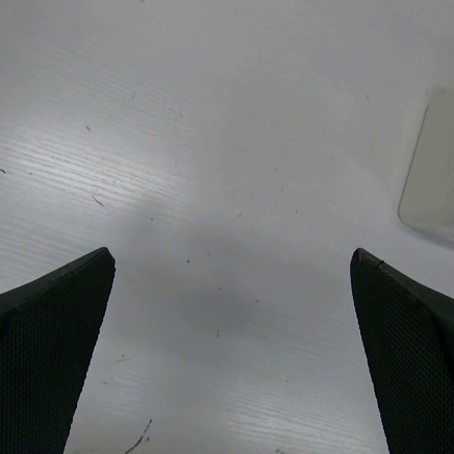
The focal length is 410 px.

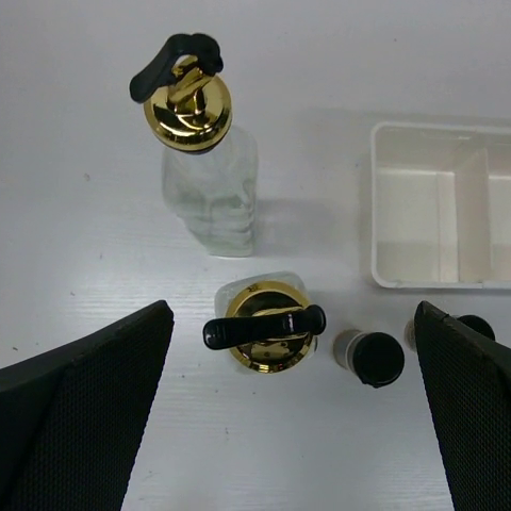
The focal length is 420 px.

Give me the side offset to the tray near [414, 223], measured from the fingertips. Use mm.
Seen from the wrist camera, the tray near [414, 223] is offset from the fingertips by 117 millimeters right.

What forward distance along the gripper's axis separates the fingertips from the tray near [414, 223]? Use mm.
Ignoring sideways offset, the tray near [414, 223] is ahead of the fingertips along the approach axis by 231 millimeters.

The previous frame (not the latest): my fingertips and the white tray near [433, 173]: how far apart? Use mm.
The white tray near [433, 173] sits 255 millimeters from the gripper's fingertips.

